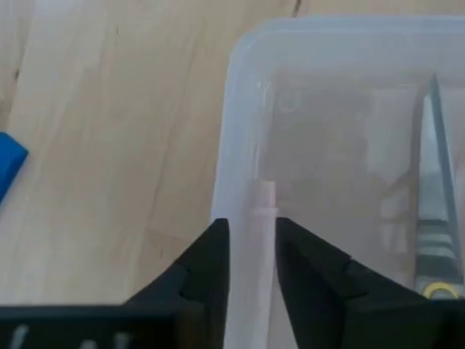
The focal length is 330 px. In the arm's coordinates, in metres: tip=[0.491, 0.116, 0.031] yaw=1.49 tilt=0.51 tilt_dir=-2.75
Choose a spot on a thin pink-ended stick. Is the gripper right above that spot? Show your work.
Thin pink-ended stick: at (262, 202)
Going straight down, the gripper lands at: (263, 232)
Gap right in the picture ≈ 0.000 m
Gap up in the picture ≈ 0.012 m
Picture right, in the arm's axes = (cos(yaw), sin(yaw)) = (cos(1.49), sin(1.49)) = (0.081, 0.997)
Picture up, in the arm's axes = (-sin(yaw), cos(yaw)) = (-0.997, 0.081)
Move = gap right * picture right + gap up * picture up = 0.000 * (0.081, 0.997) + 0.012 * (-0.997, 0.081) = (-0.012, 0.001) m
New position = tip + move = (0.491, 0.116) + (-0.012, 0.001) = (0.479, 0.117) m
Length of the move = sqrt((-0.012)^2 + 0.001^2) = 0.012 m
Lined up (within 0.02 m)? 0.012 < 0.02, so yes
